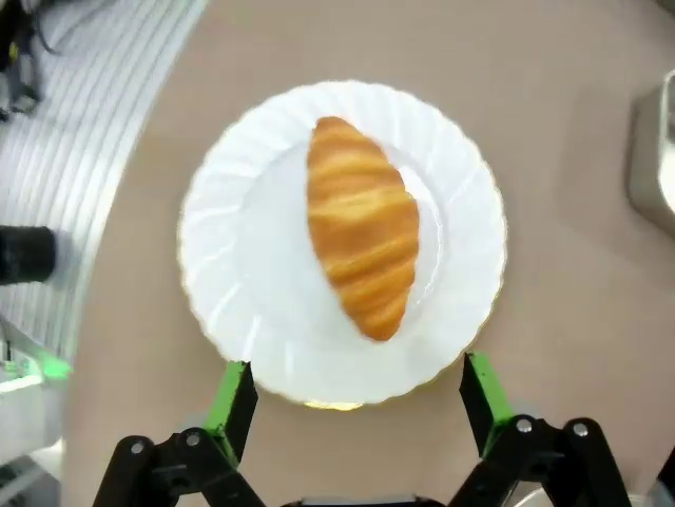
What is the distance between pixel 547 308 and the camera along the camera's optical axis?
0.831ft

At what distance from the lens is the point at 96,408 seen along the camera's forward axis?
0.926 feet

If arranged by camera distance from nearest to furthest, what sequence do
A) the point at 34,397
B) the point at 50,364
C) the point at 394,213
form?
the point at 394,213 → the point at 34,397 → the point at 50,364

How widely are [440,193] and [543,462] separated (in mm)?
194

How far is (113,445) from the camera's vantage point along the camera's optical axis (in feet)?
0.926

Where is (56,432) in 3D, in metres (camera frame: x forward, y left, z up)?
(0.426, 0.433, -0.263)

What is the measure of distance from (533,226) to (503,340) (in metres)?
0.086

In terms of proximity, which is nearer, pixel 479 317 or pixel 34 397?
pixel 479 317

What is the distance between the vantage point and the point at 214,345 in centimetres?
27.1

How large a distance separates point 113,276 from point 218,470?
0.254 meters

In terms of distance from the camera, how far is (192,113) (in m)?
0.269

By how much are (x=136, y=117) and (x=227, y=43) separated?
0.233m

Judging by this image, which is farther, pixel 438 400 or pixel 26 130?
pixel 26 130

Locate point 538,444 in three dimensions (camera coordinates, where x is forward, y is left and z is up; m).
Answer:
(0.084, -0.054, -0.049)

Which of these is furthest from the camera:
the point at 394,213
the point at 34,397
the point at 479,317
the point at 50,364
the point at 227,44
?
the point at 50,364

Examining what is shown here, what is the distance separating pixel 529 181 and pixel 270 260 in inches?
7.76

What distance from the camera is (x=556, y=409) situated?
0.837ft

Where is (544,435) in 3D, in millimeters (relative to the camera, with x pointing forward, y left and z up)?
(87, -57, -48)

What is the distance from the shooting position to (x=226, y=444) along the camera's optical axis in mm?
98

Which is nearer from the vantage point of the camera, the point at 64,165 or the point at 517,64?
the point at 517,64

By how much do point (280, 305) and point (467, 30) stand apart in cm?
25.8

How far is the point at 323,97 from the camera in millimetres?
248

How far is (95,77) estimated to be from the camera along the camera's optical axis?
42.7cm
